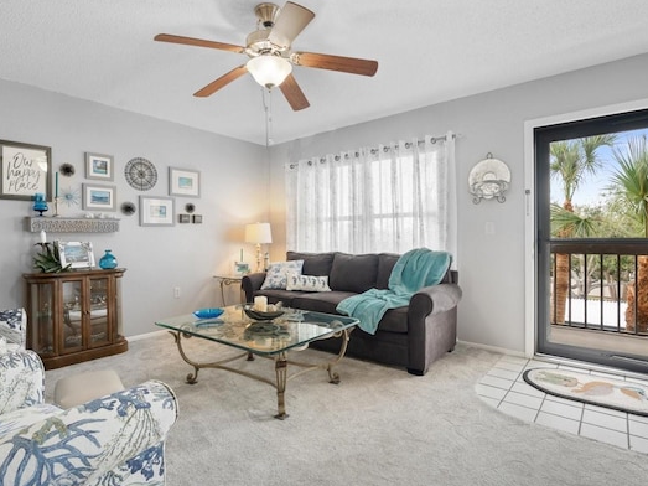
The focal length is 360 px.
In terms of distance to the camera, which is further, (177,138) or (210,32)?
(177,138)

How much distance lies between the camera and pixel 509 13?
2334mm

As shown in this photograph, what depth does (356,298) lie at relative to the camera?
3.37 meters

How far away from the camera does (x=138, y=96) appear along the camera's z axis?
3.52m

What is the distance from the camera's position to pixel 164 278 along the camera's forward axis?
14.0 ft

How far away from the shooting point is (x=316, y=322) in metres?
2.72

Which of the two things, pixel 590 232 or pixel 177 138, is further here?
pixel 177 138

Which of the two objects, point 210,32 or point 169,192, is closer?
point 210,32

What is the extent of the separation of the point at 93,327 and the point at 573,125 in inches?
187

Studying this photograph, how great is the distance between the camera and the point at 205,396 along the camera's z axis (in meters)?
2.56

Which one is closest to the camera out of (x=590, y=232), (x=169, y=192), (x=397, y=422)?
(x=397, y=422)

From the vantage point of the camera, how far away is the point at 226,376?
2.92 metres

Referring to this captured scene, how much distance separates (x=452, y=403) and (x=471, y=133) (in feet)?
8.52

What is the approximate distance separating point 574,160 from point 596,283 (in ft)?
4.68

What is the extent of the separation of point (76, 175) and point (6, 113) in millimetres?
729

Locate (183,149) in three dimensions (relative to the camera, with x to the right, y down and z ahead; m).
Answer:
(-1.75, -1.16, 4.45)

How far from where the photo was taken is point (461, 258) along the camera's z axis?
384 centimetres

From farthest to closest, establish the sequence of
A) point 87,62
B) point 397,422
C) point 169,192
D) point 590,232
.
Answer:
point 169,192 → point 590,232 → point 87,62 → point 397,422

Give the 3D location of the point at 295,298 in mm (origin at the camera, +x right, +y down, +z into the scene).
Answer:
(-298, 564, 3724)

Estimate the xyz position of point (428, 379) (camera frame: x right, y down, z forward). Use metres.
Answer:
(0.80, 1.06, 2.87)

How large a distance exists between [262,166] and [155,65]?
2.61 metres

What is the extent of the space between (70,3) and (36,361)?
208 cm

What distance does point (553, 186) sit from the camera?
11.5 feet
